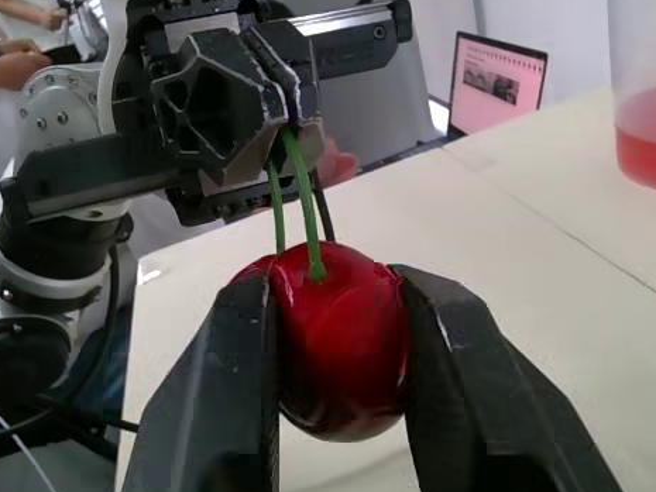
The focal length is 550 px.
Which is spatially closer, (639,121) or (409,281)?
(409,281)

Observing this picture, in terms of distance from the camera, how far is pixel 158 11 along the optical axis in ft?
0.46

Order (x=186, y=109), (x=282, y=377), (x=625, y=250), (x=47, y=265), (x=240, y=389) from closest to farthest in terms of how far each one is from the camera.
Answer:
(x=240, y=389)
(x=282, y=377)
(x=186, y=109)
(x=47, y=265)
(x=625, y=250)

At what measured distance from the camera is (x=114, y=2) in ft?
0.48

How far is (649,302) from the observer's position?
37.9 cm

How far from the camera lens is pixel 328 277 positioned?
0.280ft

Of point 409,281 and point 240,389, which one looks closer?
point 240,389

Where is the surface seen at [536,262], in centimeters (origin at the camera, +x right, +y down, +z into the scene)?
(16.3, 1.3, 44.7)

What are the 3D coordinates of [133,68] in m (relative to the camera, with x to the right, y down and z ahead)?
(-0.053, -0.048, 0.145)

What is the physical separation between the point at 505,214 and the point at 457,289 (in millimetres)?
459

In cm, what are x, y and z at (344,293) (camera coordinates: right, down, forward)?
(0.2, 0.7, 8.3)

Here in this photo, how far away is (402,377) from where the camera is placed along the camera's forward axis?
0.08 meters

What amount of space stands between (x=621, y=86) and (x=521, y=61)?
1.505ft

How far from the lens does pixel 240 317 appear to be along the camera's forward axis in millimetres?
72

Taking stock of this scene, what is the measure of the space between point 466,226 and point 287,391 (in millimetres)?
460

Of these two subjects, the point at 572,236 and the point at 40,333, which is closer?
the point at 40,333

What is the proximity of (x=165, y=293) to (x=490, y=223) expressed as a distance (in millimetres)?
327

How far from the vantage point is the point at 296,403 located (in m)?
0.08

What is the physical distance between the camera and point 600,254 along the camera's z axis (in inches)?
17.13

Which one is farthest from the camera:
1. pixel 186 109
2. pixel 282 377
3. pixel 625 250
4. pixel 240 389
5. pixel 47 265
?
pixel 625 250

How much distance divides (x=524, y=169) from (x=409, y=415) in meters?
0.54

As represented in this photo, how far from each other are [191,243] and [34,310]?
37.8 cm

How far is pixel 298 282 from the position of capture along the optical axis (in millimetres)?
85
